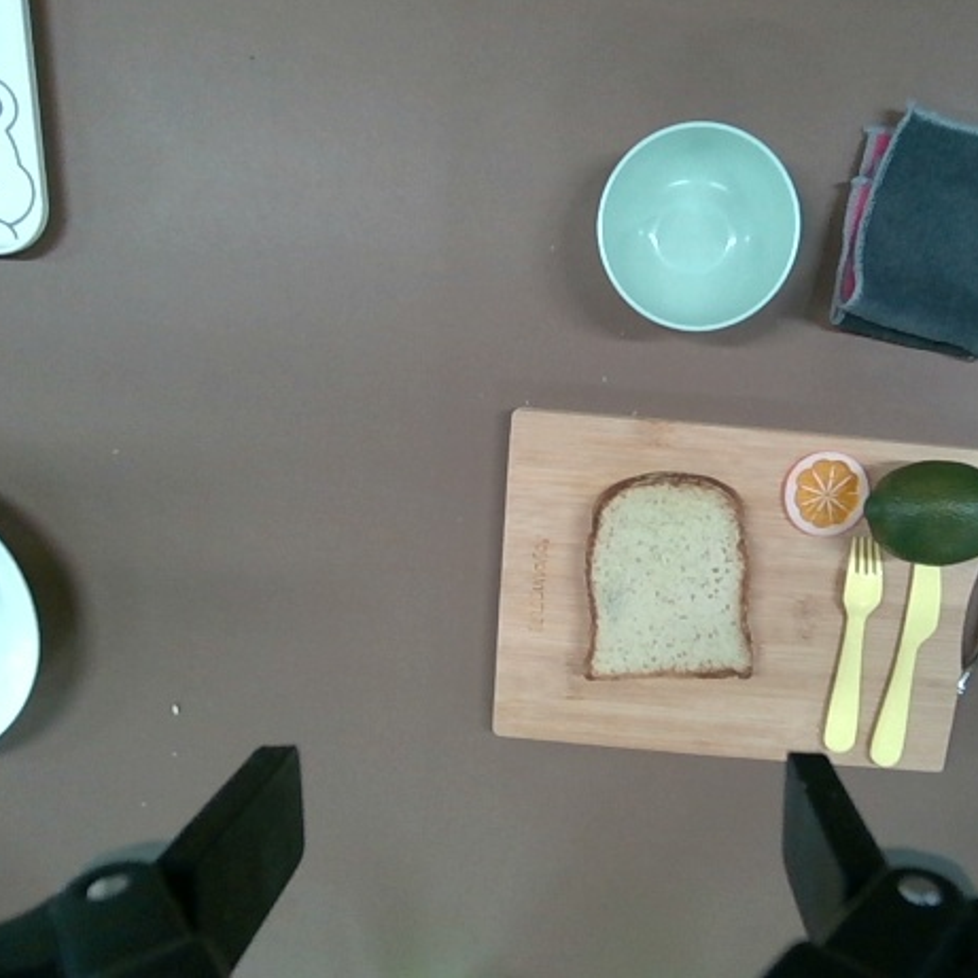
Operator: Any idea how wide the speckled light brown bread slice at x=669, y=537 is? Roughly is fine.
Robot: I'd put it at 11 cm.
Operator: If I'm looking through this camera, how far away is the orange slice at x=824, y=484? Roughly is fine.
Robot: That's 55 cm.
